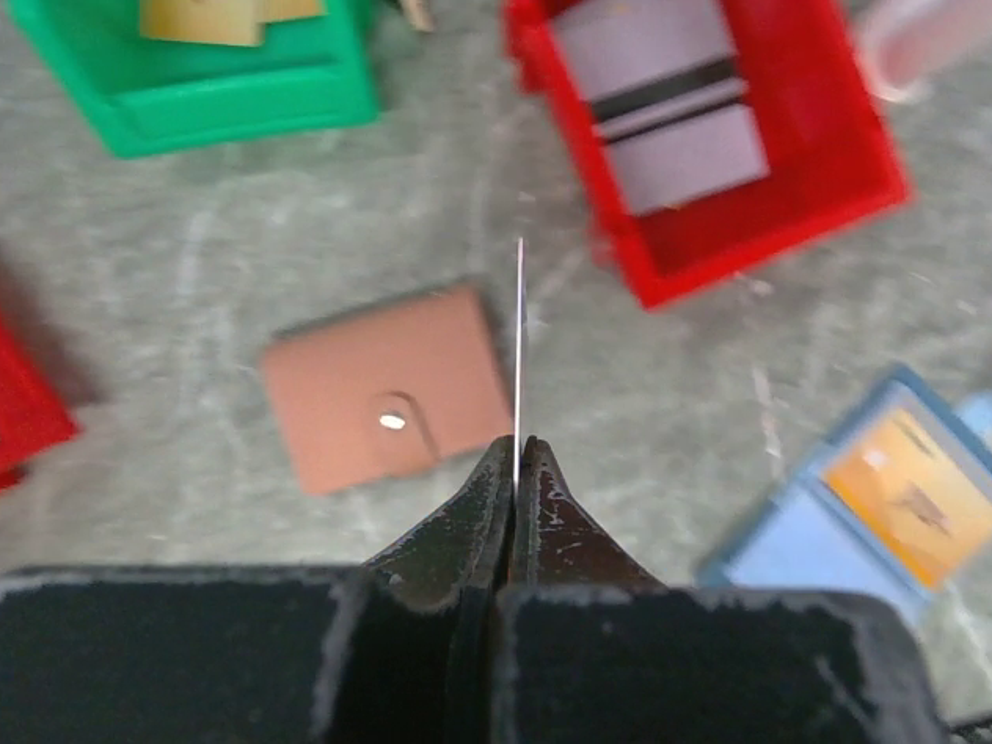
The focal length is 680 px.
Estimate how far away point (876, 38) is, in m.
0.297
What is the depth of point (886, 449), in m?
0.341
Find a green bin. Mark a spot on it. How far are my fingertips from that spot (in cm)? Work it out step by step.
Where the fingertips would meet: at (524, 451), depth ≈ 14.9 cm
Green bin: at (168, 96), depth ≈ 28.4 cm
Forward = object depth - fingertip depth = 28.4 - 14.9 = 13.5 cm
Right of the fingertips ≈ -15.6 cm
Down from the fingertips ≈ -13.4 cm
Total distance = √(forward² + right² + down²) = √(13.5² + (-15.6)² + (-13.4)²) = 24.6 cm
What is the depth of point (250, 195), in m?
0.332
